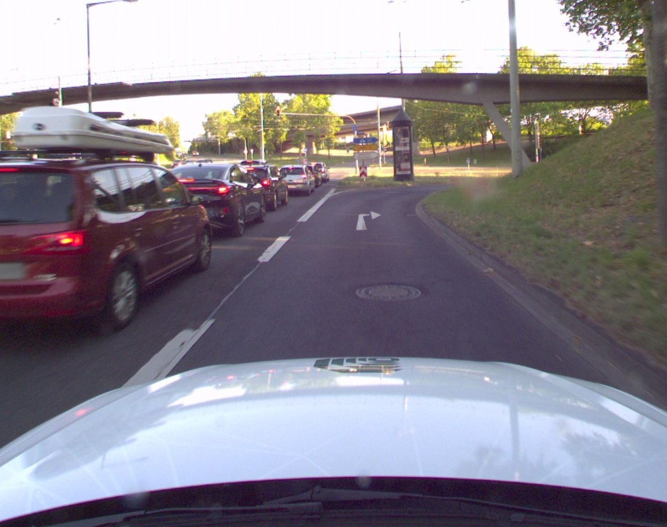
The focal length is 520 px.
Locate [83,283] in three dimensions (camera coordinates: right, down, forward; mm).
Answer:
(-2146, 143, 4686)

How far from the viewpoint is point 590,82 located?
2490cm

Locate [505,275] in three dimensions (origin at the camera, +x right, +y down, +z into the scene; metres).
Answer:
(2.17, 0.12, 6.70)

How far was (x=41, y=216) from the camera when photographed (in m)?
4.42

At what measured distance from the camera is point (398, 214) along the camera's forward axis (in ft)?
49.4

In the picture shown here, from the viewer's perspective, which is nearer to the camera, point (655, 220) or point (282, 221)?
point (655, 220)

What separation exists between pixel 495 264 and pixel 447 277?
83cm

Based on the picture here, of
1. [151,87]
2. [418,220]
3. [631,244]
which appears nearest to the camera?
[631,244]

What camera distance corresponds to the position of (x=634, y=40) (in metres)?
31.3

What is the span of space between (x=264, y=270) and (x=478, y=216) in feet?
21.4

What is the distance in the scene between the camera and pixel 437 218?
12.3 metres

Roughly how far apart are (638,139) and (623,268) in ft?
32.9

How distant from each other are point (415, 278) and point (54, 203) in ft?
13.3

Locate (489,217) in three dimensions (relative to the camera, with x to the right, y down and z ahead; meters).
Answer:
(3.41, -1.01, 11.34)

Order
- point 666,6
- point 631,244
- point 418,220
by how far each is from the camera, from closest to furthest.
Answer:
point 666,6
point 631,244
point 418,220

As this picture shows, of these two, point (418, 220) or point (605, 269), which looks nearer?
point (605, 269)

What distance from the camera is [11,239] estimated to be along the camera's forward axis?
4496mm

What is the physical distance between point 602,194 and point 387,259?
5.99m

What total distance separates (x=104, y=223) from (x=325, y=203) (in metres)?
14.4

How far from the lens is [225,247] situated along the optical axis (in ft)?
31.5

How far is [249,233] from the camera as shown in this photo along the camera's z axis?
37.0 feet

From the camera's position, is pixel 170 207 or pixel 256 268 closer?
pixel 170 207

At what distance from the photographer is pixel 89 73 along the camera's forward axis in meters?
32.6
